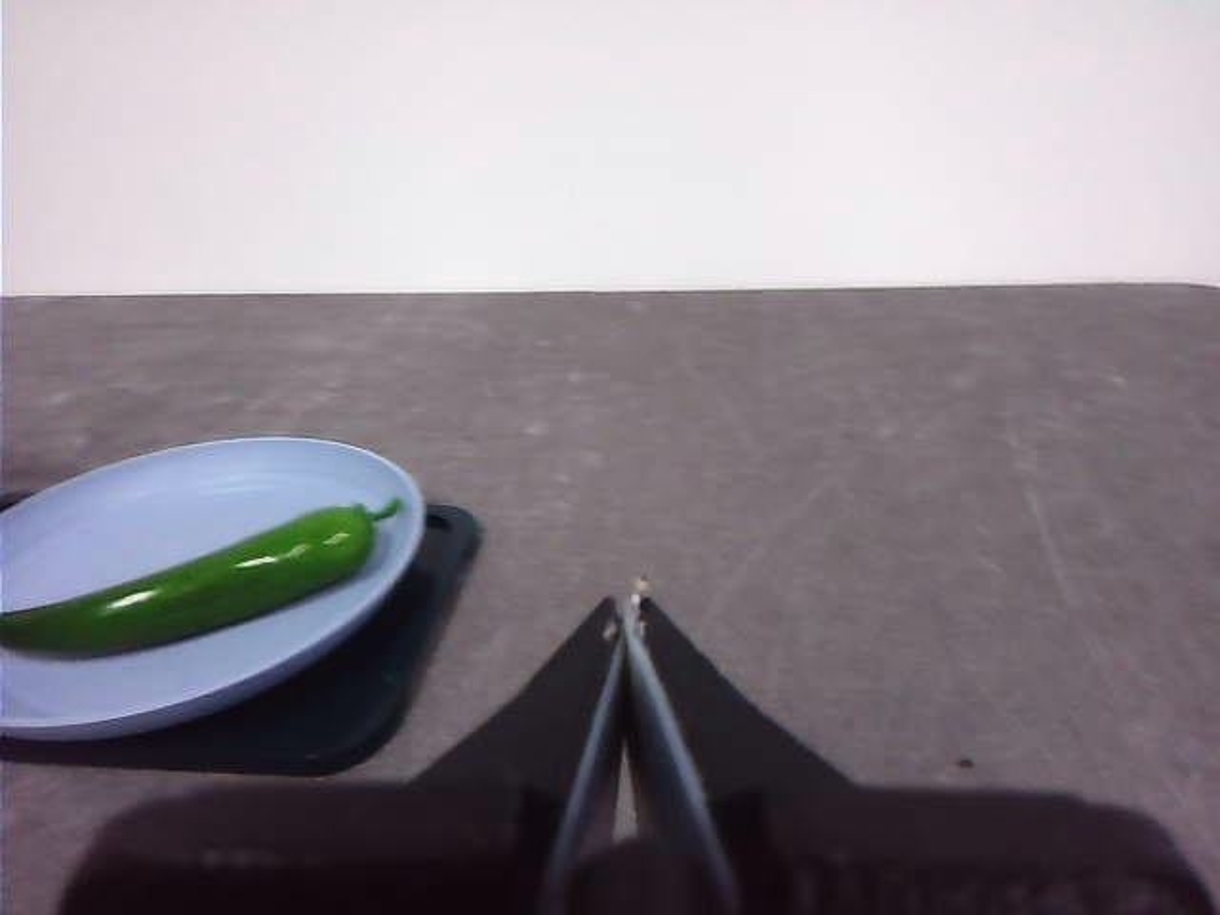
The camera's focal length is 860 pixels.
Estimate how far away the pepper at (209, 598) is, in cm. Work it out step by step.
True size ≈ 2.9 cm
Edge pixels: (196, 559), (219, 628)
Apparent size = √((219 - 196)² + (628 - 559)²) = 73 px
Distance from the camera = focal length × true size / apparent size = 860 × 2.9 / 73 = 34.2 cm
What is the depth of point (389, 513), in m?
0.386
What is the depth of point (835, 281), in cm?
74.4
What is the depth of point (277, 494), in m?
0.435
